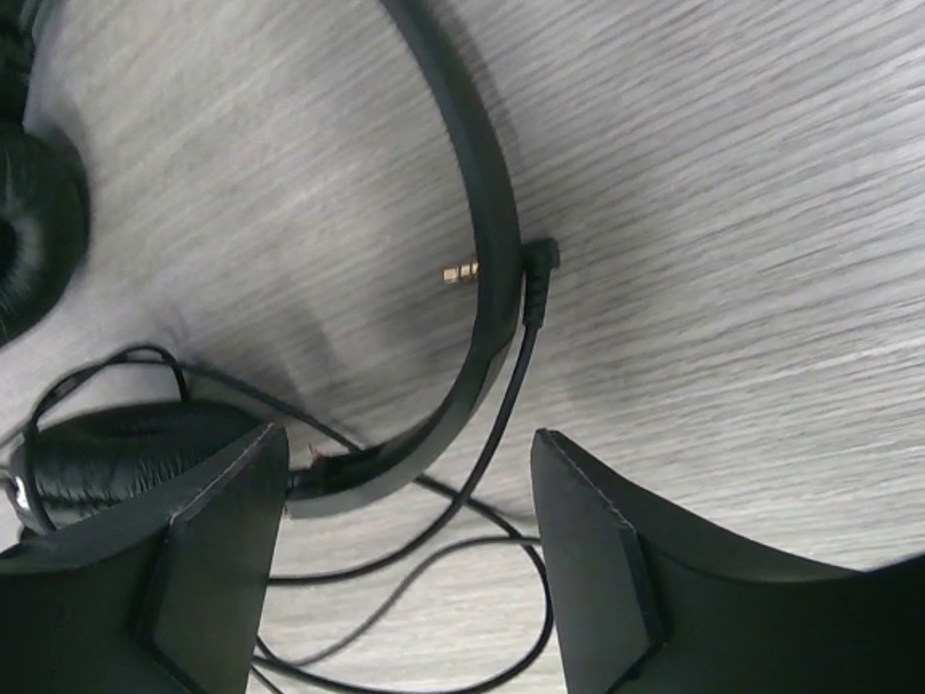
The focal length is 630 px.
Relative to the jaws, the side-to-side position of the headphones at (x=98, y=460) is 80 millimeters left.
